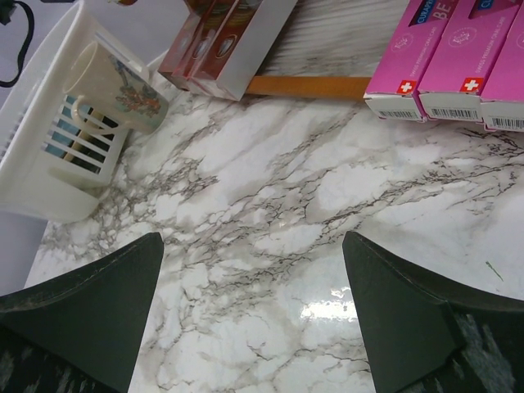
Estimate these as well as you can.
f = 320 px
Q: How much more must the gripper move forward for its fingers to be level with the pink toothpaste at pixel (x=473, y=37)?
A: In the pointing direction, the distance still to close between the jaws and the pink toothpaste at pixel (x=473, y=37) is 12.2 centimetres.
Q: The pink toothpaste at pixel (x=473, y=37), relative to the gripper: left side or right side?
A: For alignment with the pink toothpaste at pixel (x=473, y=37), the direction of travel is right.
